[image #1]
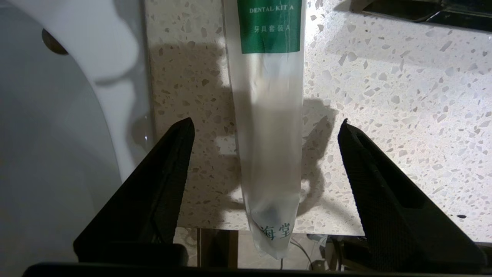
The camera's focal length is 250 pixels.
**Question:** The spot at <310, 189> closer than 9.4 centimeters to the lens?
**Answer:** No.

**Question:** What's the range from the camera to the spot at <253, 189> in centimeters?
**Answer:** Approx. 14.8 centimeters.

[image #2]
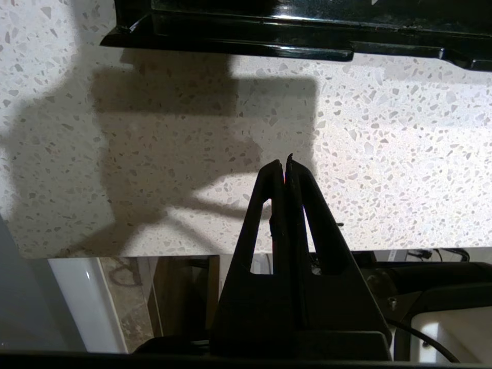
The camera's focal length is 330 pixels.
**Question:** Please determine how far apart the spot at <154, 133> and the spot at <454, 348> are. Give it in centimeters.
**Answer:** Approx. 33.9 centimeters.

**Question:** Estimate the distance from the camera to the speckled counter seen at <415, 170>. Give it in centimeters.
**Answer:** Approx. 20.2 centimeters.

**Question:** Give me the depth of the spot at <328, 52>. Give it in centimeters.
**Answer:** Approx. 11.5 centimeters.

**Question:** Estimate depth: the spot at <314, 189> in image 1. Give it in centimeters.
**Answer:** Approx. 16.5 centimeters.

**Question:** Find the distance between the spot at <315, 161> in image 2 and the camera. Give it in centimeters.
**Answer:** Approx. 19.6 centimeters.

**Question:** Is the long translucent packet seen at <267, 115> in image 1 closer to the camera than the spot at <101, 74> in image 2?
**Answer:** Yes.

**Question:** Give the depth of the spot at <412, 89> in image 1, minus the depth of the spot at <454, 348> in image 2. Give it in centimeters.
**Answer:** -17.6 centimeters.

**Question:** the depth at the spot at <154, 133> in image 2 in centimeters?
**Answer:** Approx. 18.1 centimeters.

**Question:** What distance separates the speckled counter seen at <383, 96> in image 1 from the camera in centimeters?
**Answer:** Approx. 13.5 centimeters.

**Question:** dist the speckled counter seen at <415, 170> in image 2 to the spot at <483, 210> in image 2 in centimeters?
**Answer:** Approx. 6.8 centimeters.

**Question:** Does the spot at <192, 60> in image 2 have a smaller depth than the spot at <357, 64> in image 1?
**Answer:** No.

